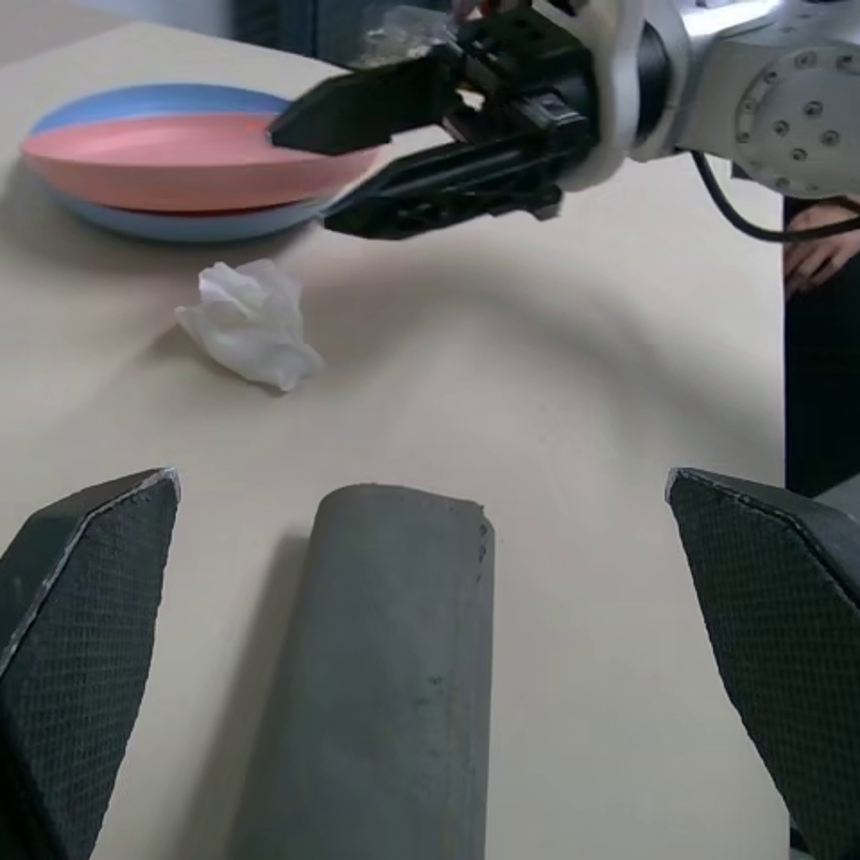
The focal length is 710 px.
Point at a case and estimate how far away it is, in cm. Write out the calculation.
Location: (378, 681)
Endpoints: (276, 670), (491, 679)
Apparent size = sqrt((491 - 276)^2 + (679 - 670)^2) = 215 px
Physical size ≈ 5.6 cm
Distance from the camera = focal length * physical size / apparent size = 710 * 5.6 / 215 = 18.5 cm
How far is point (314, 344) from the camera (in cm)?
33.1
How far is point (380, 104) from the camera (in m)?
0.298
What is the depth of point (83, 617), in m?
0.069
